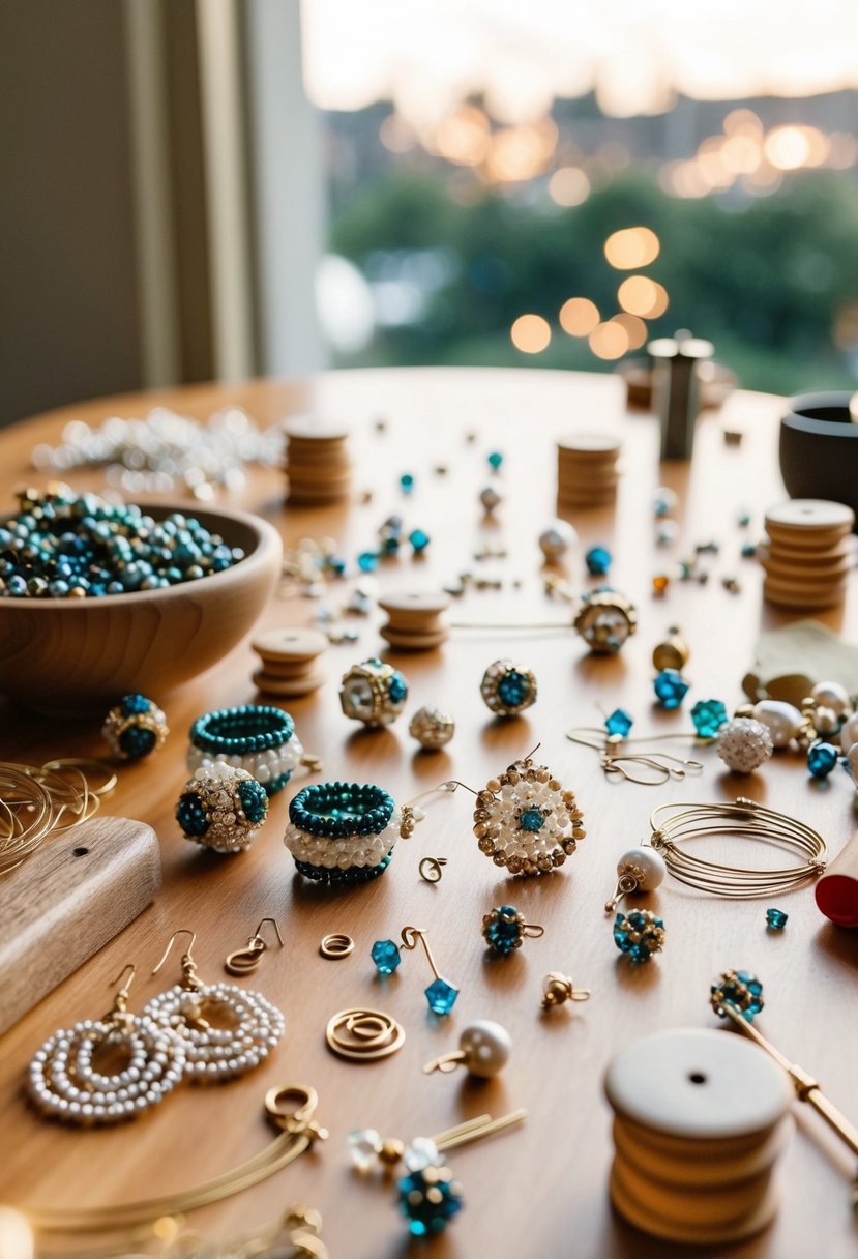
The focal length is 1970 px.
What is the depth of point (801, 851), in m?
0.525
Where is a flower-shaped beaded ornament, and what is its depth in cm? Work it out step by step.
Pixel: (527, 820)
Endpoints: (502, 773), (554, 869)
Size in the image = sqrt((554 - 502)**2 + (869 - 773)**2) = 109 px
Real size ~ 2.8 cm
Depth = focal length * real size / size in the image = 1970 * 2.8 / 109 = 50.6 cm
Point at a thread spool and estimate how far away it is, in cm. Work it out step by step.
Pixel: (696, 1135)
Endpoints: (690, 1029), (701, 1242)
Size in the image = sqrt((701 - 690)**2 + (1242 - 1029)**2) = 213 px
Real size ~ 4.3 cm
Depth = focal length * real size / size in the image = 1970 * 4.3 / 213 = 39.8 cm
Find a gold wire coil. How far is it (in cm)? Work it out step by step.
Pixel: (742, 827)
Endpoints: (651, 835), (824, 860)
Size in the image = sqrt((824 - 651)**2 + (860 - 835)**2) = 175 px
Real size ~ 4.7 cm
Depth = focal length * real size / size in the image = 1970 * 4.7 / 175 = 52.9 cm
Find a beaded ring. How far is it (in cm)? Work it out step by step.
Pixel: (248, 743)
Endpoints: (190, 732), (302, 754)
Size in the image = sqrt((302 - 190)**2 + (754 - 732)**2) = 114 px
Real size ~ 3.2 cm
Depth = focal length * real size / size in the image = 1970 * 3.2 / 114 = 55.3 cm
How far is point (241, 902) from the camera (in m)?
0.504
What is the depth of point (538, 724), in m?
0.604
